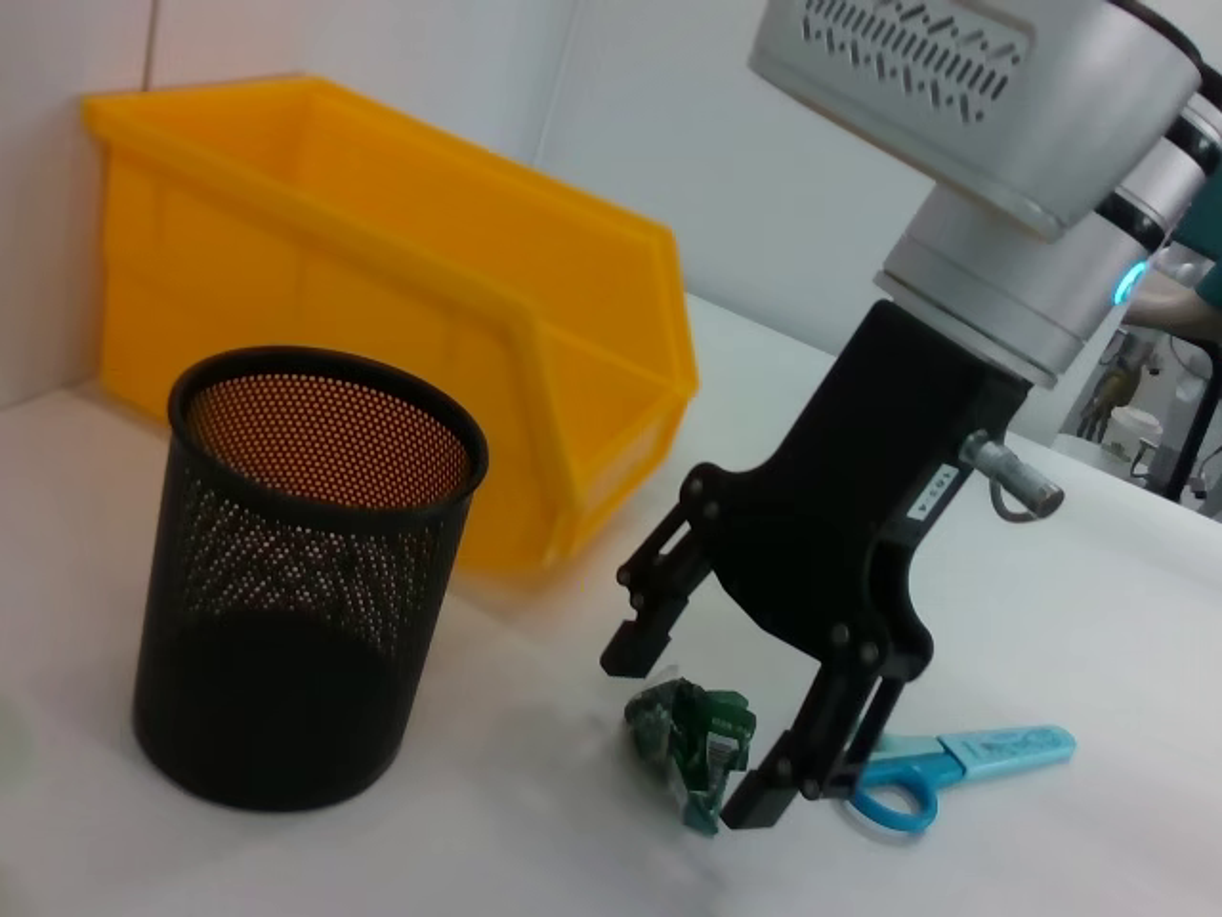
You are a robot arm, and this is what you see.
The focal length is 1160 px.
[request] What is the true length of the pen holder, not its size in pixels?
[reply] 12.8 cm
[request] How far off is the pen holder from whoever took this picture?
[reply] 28.4 cm
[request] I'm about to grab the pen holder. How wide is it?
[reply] 7.6 cm
